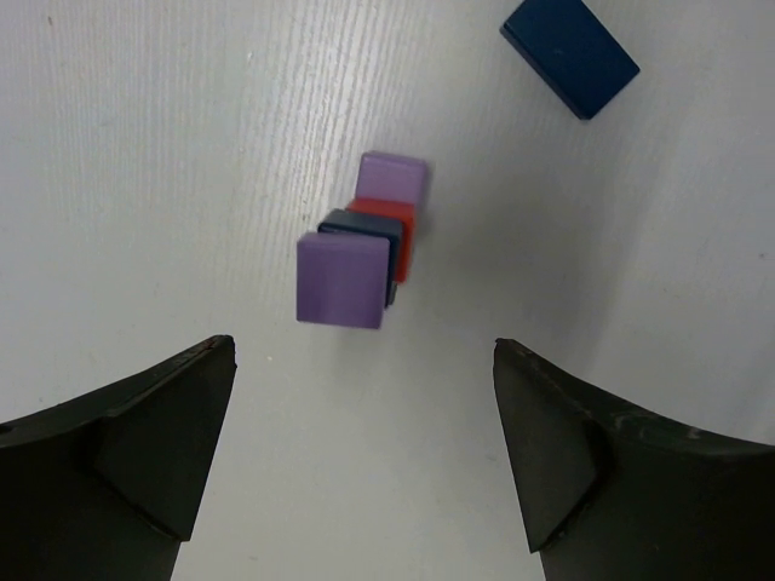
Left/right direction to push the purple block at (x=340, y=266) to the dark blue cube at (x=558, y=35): right.
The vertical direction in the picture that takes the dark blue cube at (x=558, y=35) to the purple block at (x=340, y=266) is down.
